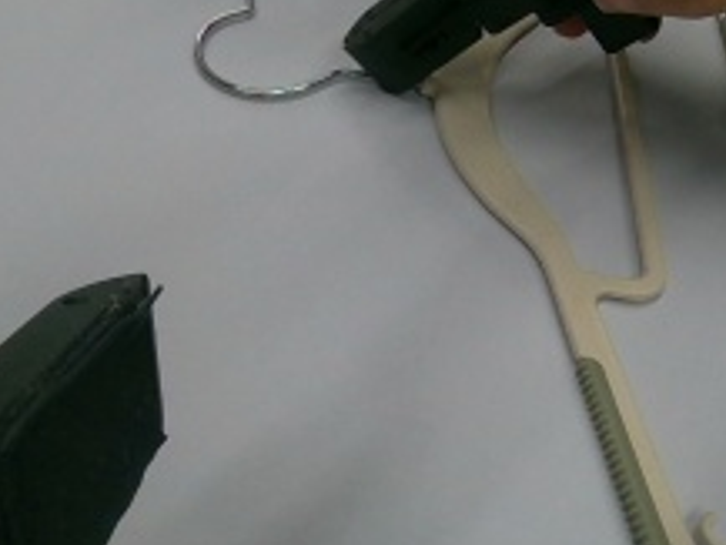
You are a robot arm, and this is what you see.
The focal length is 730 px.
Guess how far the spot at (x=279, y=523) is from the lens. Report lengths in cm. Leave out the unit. 15
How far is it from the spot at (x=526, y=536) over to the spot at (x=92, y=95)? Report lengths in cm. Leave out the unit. 18
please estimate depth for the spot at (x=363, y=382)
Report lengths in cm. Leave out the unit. 18
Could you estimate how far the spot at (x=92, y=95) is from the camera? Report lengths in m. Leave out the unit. 0.23
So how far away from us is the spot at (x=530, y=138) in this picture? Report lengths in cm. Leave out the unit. 24
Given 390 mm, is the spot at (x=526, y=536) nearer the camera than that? yep
